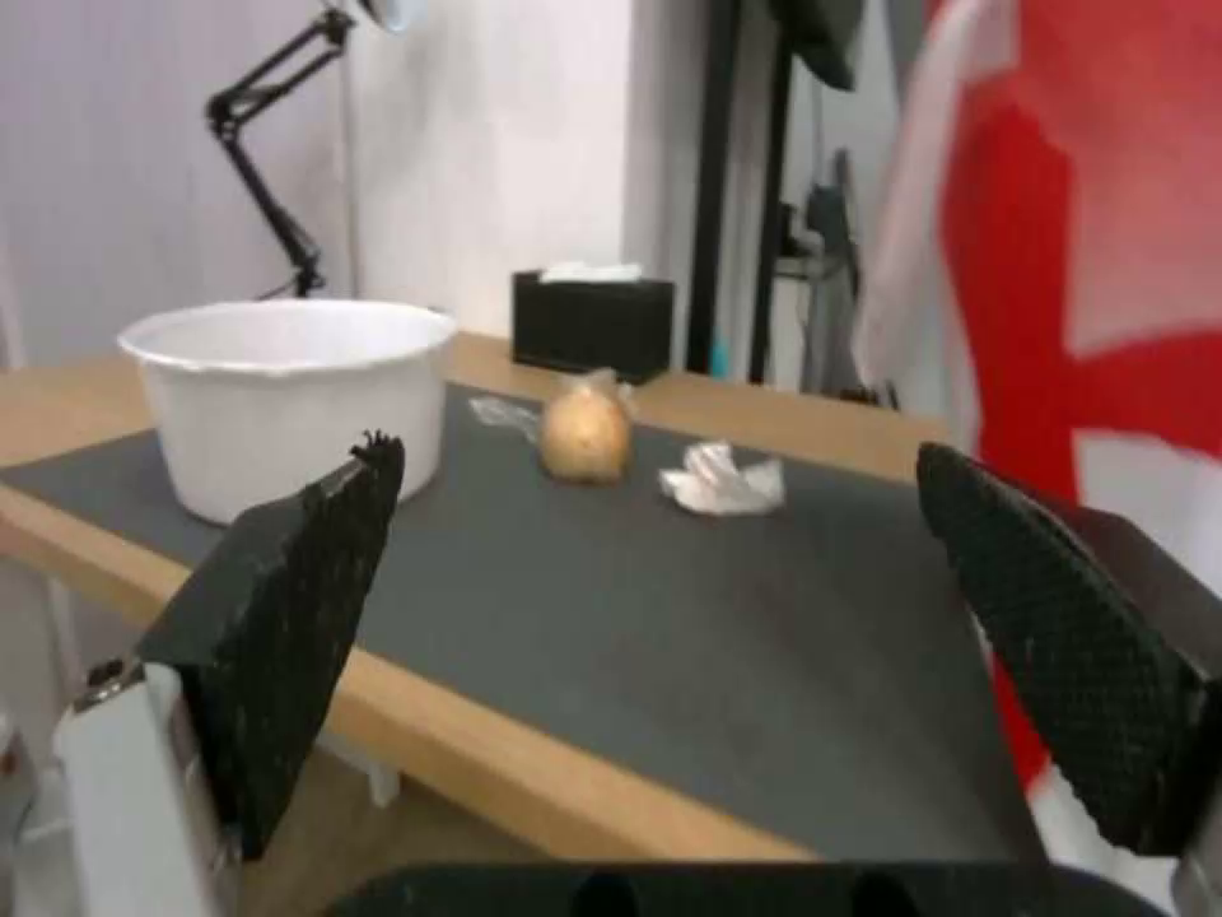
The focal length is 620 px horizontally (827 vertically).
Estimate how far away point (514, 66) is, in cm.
95.7
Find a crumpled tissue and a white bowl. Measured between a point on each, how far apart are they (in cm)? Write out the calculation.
Crumpled tissue: at (722, 482), depth ≈ 48.5 cm
White bowl: at (287, 383), depth ≈ 38.0 cm
Difference across the image ≈ 29.1 cm
Depth difference = 48.5 − 38.0 = 10.5 cm
Distance = √(difference across the image² + depth difference²) = √(29.1² + 10.5²) = 30.9 cm
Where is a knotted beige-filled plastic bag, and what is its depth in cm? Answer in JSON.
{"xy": [584, 431], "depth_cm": 51.7}
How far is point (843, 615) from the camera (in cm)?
37.5
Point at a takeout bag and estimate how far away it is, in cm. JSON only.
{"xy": [1095, 256], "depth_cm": 20.1}
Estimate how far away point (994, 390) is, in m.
0.246
